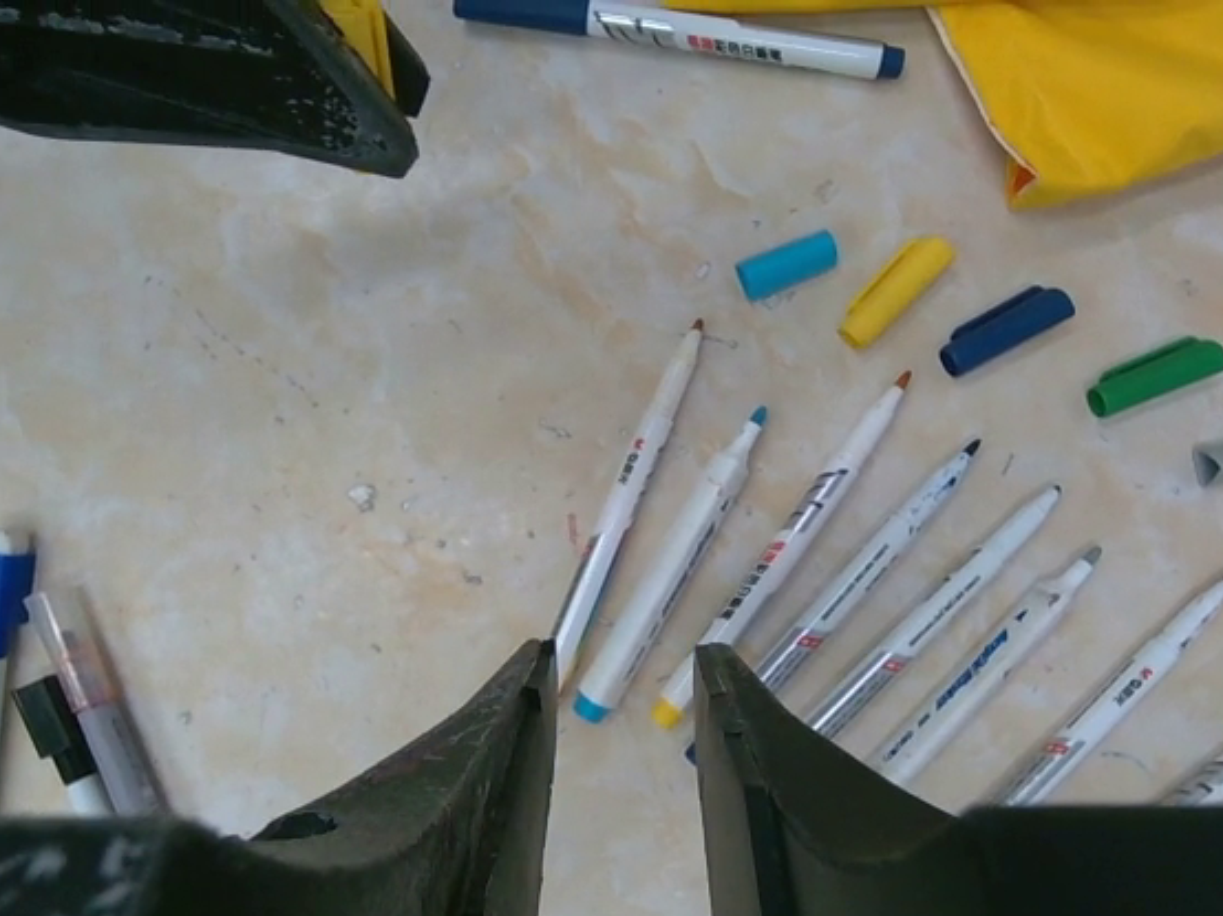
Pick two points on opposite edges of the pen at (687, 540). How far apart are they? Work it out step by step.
True span ≈ 11.0 cm
Opposite edges: (584, 719), (764, 410)
Span in the image = √((764 - 584)² + (719 - 410)²) = 358 px
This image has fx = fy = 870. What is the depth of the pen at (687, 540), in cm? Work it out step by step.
Distance from the camera = focal length · true span / span in the image = 870 · 11.0 / 358 = 26.7 cm
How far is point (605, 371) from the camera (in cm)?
27.5
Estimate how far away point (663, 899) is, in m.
0.275
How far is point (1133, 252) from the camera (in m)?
0.278
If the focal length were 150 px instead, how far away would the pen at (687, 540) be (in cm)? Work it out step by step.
Distance from the camera = focal length · true span / span in the image = 150 · 11.0 / 358 = 4.6 cm
